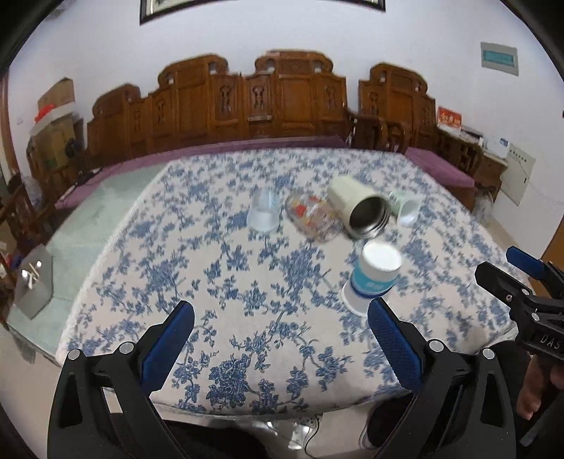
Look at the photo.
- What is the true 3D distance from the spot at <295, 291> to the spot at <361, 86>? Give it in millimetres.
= 1538
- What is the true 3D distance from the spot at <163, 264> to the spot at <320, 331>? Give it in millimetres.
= 282
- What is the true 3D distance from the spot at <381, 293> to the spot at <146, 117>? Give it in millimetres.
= 1736
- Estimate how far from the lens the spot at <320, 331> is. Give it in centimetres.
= 25.5
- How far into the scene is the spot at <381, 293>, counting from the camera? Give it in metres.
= 0.240
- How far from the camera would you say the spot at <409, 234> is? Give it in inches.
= 15.6
